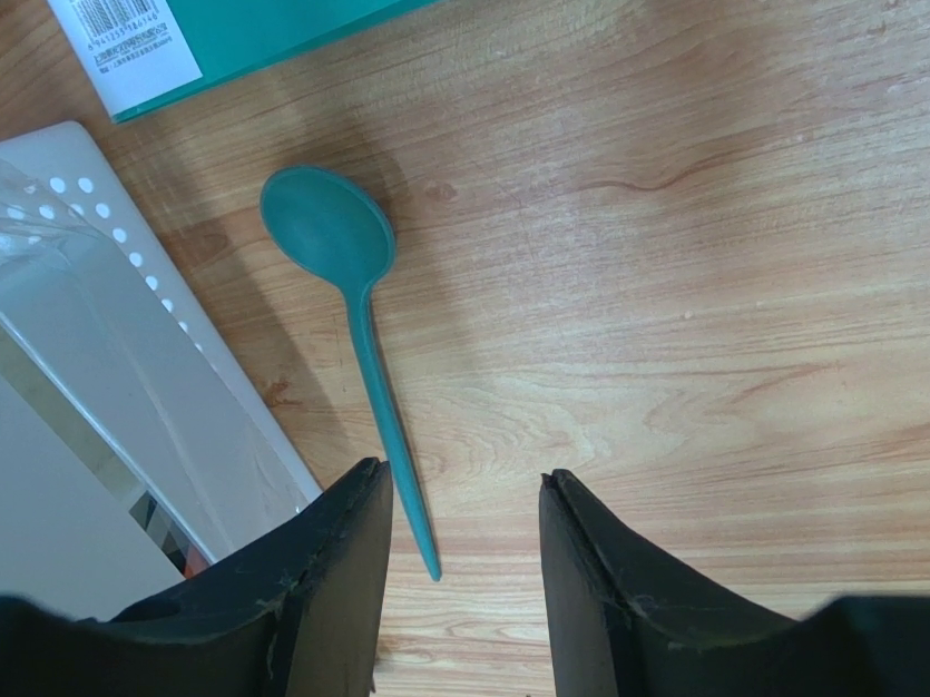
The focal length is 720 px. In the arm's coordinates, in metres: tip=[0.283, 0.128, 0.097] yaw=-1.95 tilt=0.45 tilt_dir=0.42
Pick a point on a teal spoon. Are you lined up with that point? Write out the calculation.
Teal spoon: pixel (324, 221)
Going straight down, the gripper lands at: (558, 302)
Offset right in the picture ≈ -0.068 m
Offset up in the picture ≈ 0.023 m
Picture right, in the arm's axes = (cos(yaw), sin(yaw)) = (cos(-1.95), sin(-1.95)) = (-0.370, -0.929)
Picture up, in the arm's axes = (-sin(yaw), cos(yaw)) = (0.929, -0.370)
Move = offset right × picture right + offset up × picture up = -0.068 × (-0.370, -0.929) + 0.023 × (0.929, -0.370) = (0.047, 0.055) m
Target = tip + move = (0.283, 0.128) + (0.047, 0.055) = (0.330, 0.183) m
Distance to move = √(0.047² + 0.055²) = 0.072 m
Lined up (within 0.02 m)? 0.072 ≥ 0.02, so no
